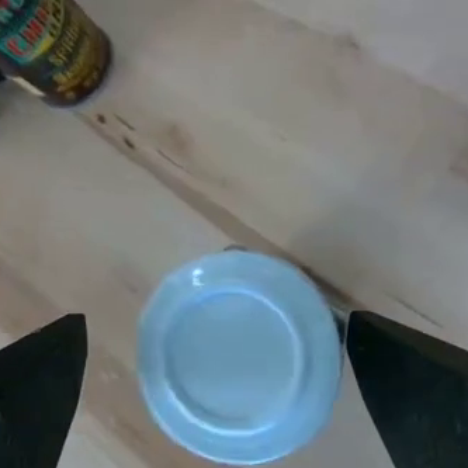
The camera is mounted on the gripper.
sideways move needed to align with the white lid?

0.1 inches to the right.

